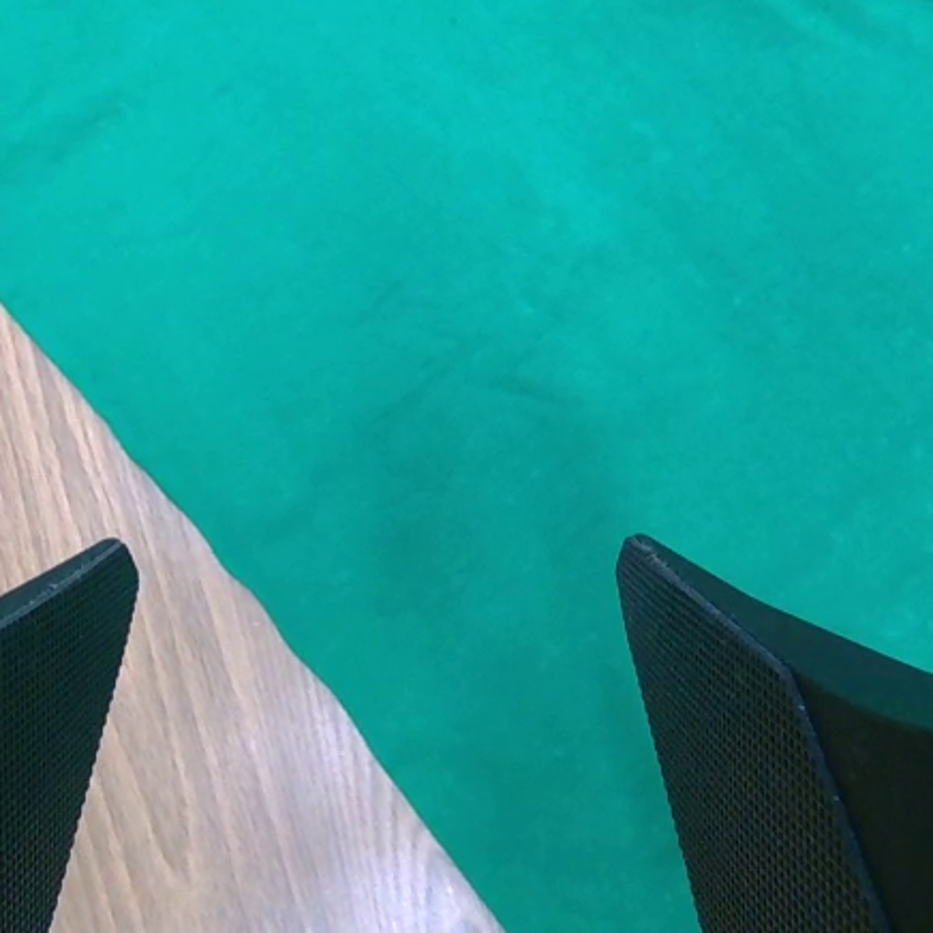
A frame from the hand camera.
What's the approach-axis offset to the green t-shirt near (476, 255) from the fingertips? 13.2 cm
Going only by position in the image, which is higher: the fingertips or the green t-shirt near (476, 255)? the green t-shirt near (476, 255)
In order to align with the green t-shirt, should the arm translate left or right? right
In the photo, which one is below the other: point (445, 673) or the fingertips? point (445, 673)
